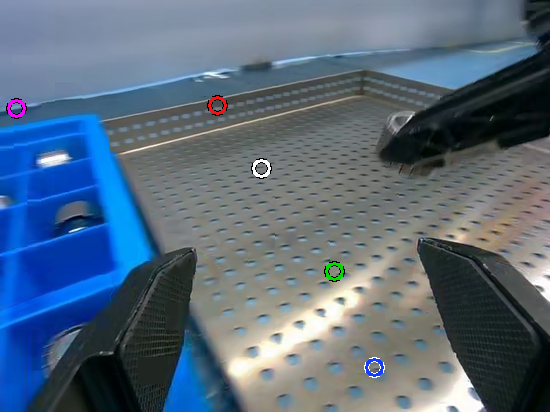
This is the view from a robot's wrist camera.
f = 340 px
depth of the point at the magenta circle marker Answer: 59.2 centimeters
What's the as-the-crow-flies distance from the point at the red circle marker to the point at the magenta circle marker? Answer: 40.0 centimeters
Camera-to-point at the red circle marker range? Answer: 46.0 centimeters
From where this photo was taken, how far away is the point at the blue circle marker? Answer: 17.3 centimeters
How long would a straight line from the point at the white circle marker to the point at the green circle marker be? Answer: 16.9 centimeters
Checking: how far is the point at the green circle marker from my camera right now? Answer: 23.1 centimeters
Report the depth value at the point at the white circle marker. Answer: 36.6 centimeters
